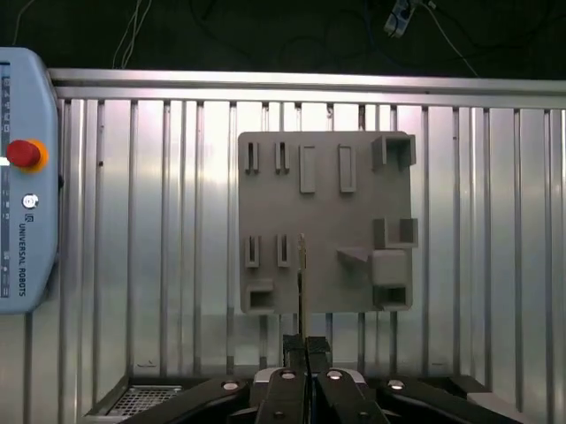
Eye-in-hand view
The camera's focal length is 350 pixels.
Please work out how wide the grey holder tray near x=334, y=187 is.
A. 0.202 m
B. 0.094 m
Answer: A
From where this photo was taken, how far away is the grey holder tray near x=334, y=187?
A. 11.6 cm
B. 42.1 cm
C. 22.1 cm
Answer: B
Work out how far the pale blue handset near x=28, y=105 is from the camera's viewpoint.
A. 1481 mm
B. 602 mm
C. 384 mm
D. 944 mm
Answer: C
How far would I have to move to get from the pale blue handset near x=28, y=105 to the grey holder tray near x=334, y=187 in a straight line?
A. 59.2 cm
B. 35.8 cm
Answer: B
